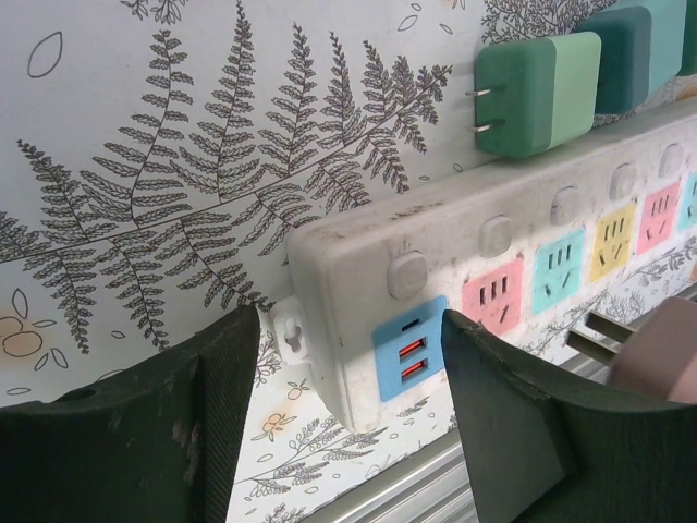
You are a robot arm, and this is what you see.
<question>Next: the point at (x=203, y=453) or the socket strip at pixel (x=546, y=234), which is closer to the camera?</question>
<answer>the point at (x=203, y=453)</answer>
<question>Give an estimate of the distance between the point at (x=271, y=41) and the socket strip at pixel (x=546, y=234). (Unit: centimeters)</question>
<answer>12.9 cm</answer>
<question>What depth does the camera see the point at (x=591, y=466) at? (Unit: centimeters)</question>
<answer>5.7 cm</answer>
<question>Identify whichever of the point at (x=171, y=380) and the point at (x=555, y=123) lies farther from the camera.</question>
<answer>the point at (x=555, y=123)</answer>
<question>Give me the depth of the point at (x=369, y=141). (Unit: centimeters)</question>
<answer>15.5 cm</answer>
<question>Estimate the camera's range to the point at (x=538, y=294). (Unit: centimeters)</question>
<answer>18.9 cm</answer>
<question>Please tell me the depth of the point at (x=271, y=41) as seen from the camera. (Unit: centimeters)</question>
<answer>12.7 cm</answer>
